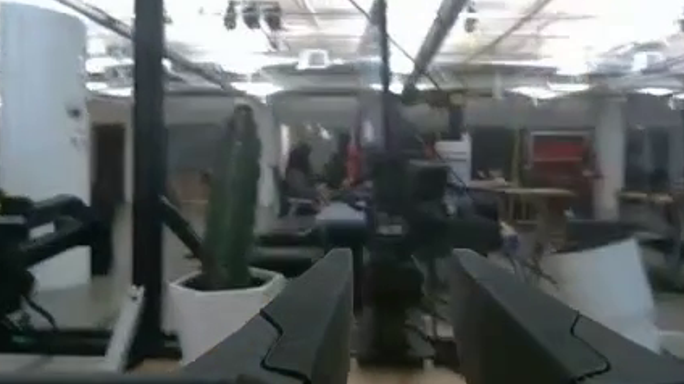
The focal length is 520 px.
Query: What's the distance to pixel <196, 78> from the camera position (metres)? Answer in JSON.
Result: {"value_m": 4.43}
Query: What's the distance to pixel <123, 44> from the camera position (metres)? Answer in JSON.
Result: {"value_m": 4.36}
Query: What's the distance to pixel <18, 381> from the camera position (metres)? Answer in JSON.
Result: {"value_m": 0.04}
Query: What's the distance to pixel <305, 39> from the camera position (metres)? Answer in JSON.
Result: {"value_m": 4.58}
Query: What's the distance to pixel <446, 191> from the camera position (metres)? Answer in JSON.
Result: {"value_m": 0.68}
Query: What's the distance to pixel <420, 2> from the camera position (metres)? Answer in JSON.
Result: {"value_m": 4.39}
